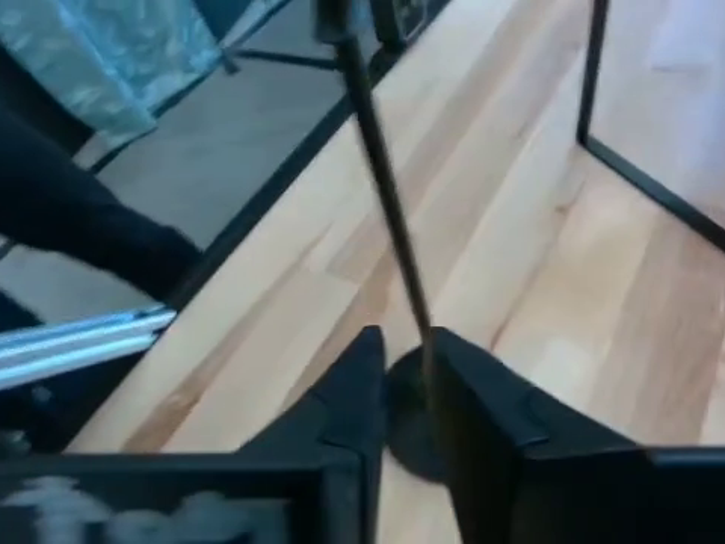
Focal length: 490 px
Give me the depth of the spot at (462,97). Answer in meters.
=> The depth is 0.379 m.
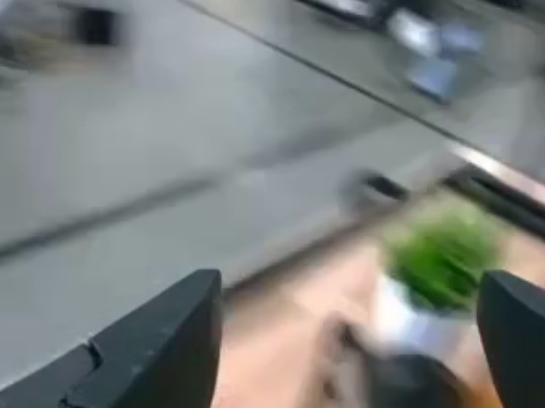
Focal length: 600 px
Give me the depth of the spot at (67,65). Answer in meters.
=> The depth is 3.210 m.
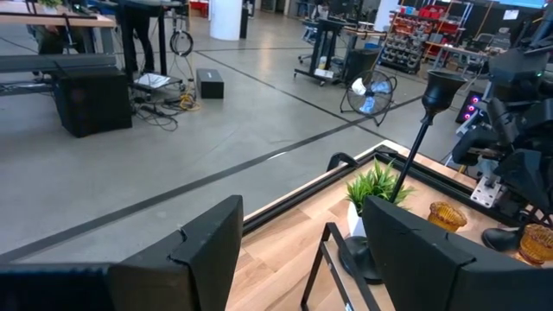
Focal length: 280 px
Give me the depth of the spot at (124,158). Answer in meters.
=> The depth is 2.243 m.
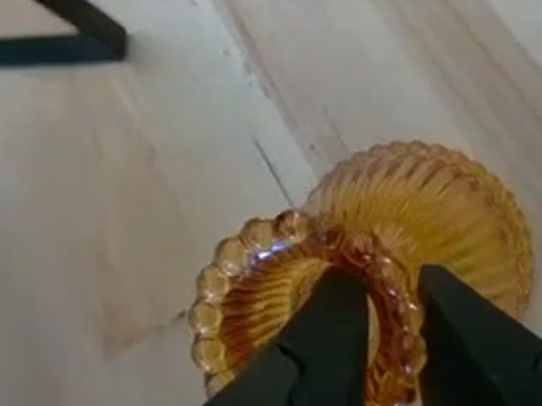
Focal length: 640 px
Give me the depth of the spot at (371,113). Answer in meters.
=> The depth is 0.145 m.
